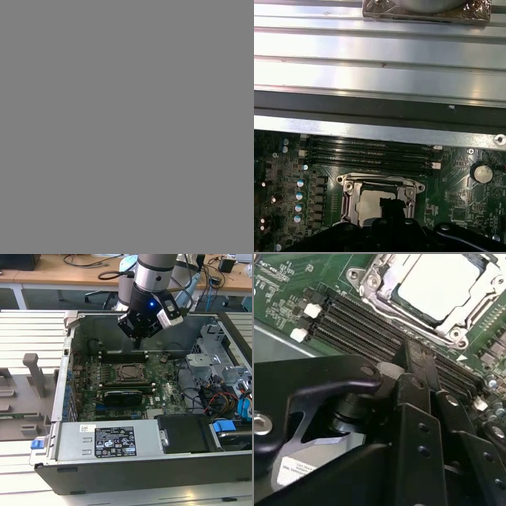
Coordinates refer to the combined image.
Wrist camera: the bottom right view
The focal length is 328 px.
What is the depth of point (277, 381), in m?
0.09
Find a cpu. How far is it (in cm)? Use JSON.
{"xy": [442, 280], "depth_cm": 21.2}
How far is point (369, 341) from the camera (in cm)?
24.2
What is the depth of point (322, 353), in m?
0.25
